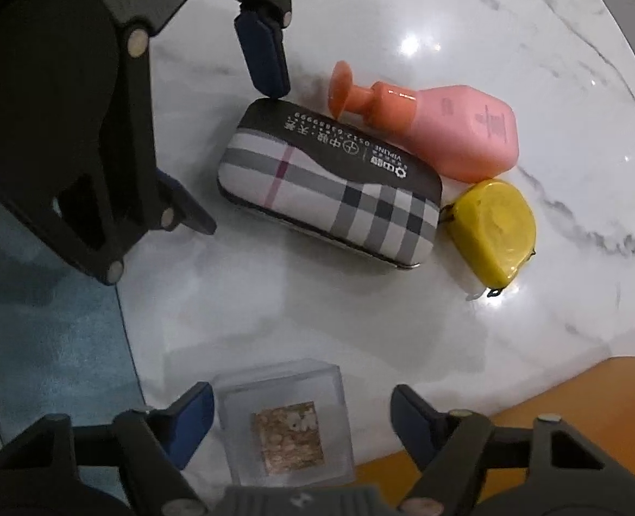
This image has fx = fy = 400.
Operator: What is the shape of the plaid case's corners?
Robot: The corners of the plaid case are rounded.
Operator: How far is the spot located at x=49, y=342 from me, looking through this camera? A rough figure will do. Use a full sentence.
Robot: The range from the camera to the spot located at x=49, y=342 is 0.15 m.
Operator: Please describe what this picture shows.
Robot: The picture shows a plaid case with a black upper section, a pink bottle with an orange top, a yellow rounded object and a clear plastic container on a white marble-patterned surface, with dark gripper parts visible at the edges.
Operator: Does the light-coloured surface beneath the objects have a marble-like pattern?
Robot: Yes, the surface is white with grey, marble-like veins.
